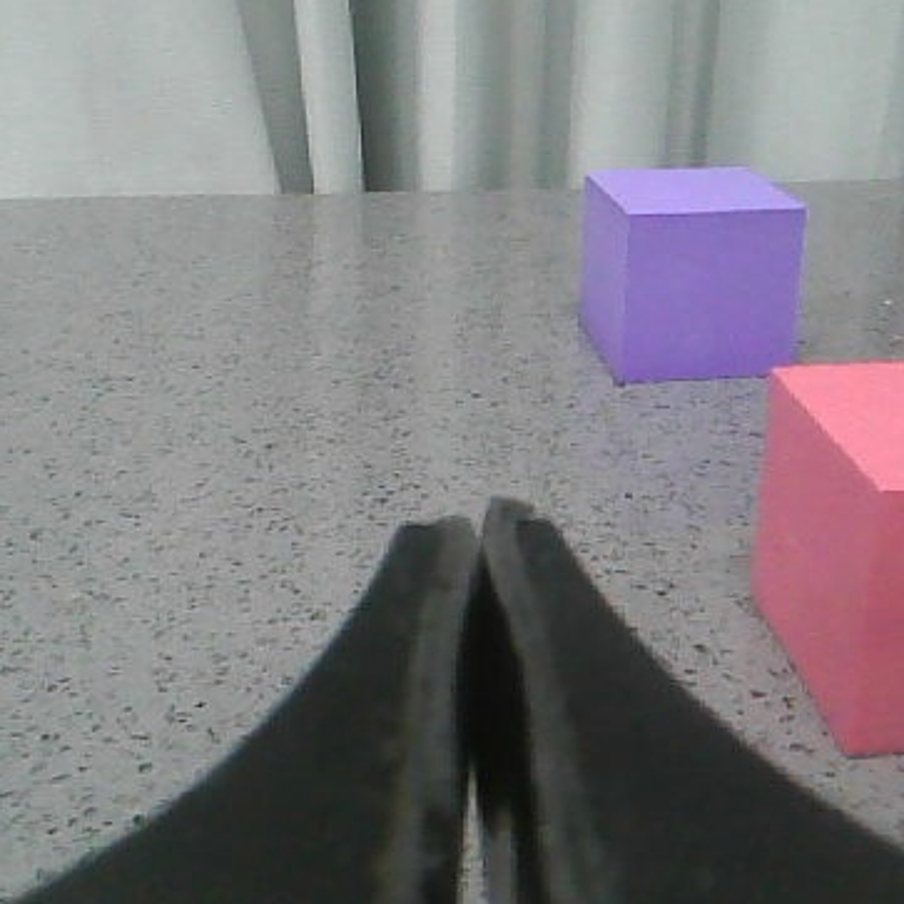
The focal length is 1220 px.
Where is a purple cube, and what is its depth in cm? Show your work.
Pixel: (688, 250)
Opposite edges: (583, 275), (800, 275)
Size in pixels = 800 - 583 = 217 px
True size ≈ 7.7 cm
Depth = focal length * true size / size in pixels = 1220 * 7.7 / 217 = 43.3 cm
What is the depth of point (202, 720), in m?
0.254
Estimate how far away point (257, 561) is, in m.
0.311
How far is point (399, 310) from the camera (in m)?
0.485
